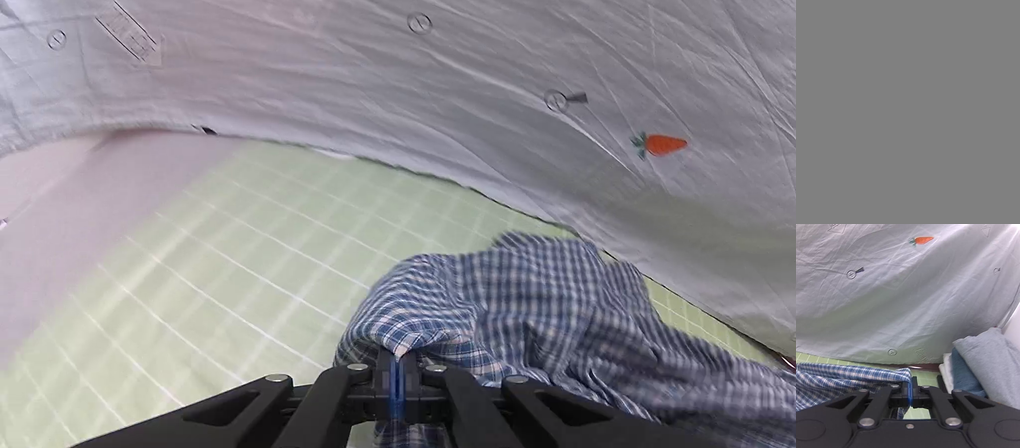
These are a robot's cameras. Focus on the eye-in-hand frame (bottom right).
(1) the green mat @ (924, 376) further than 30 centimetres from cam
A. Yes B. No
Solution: A
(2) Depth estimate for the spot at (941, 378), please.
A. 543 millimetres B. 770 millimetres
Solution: A
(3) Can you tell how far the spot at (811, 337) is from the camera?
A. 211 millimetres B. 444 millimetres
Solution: B
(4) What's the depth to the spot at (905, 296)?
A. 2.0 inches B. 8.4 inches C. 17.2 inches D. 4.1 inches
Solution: C
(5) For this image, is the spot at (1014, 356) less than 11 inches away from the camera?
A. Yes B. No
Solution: B
